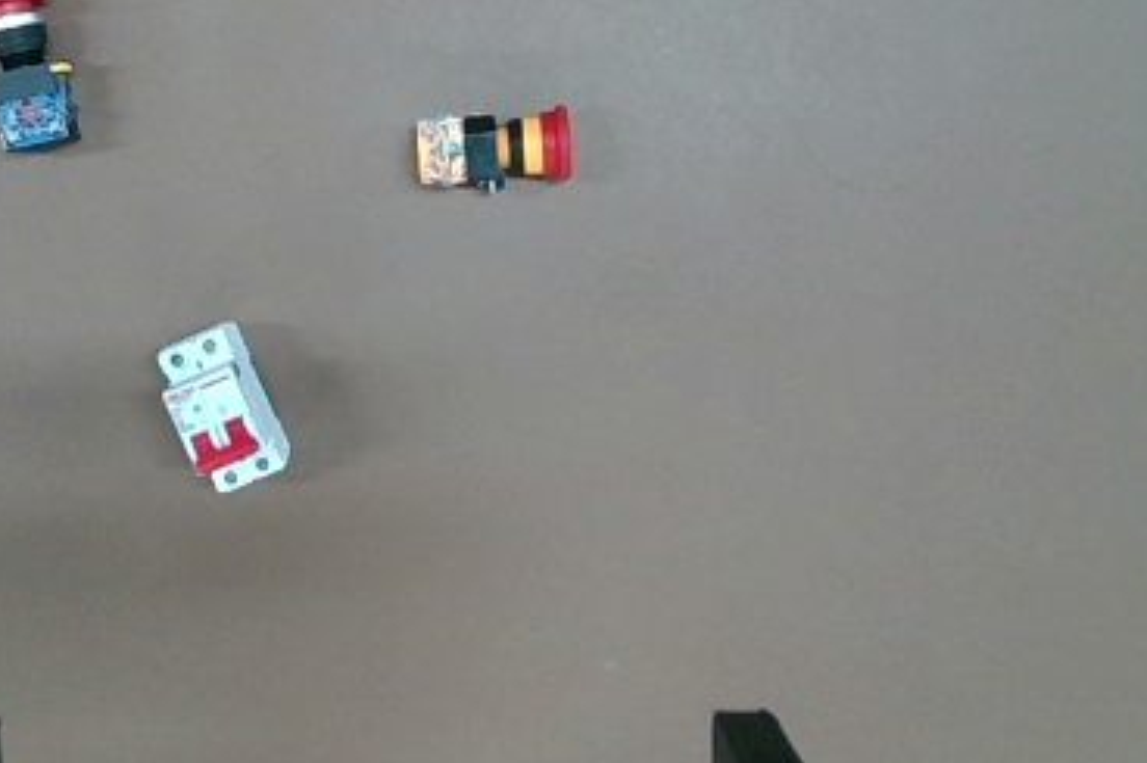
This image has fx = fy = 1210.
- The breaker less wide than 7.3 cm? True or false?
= true
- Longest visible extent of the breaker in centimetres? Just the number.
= 7.8
